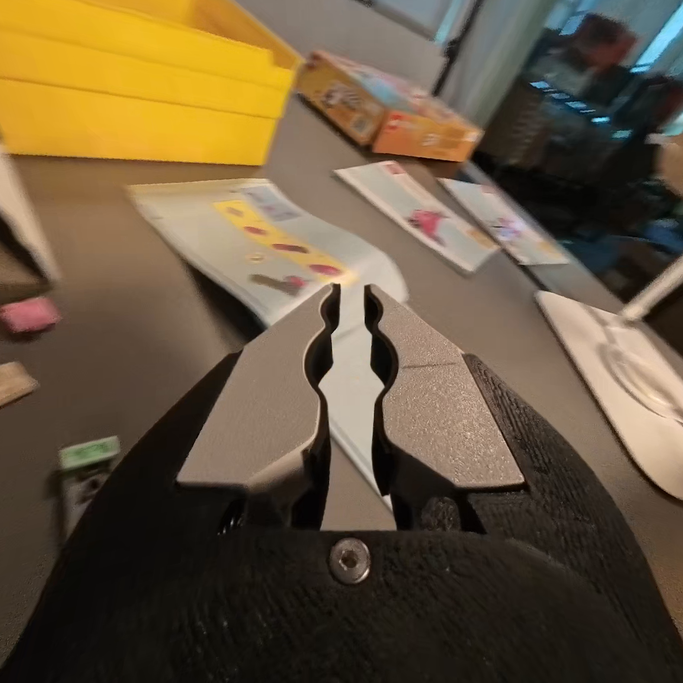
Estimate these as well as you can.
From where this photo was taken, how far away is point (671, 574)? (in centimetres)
It's roughly 21.4cm from the lens.

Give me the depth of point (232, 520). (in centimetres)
Roughly 6.4cm from the viewpoint.

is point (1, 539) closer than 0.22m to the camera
Yes.

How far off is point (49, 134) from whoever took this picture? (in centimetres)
Around 23.7cm.

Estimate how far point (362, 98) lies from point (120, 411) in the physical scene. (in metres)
They're about 0.500m apart.

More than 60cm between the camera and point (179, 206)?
No.

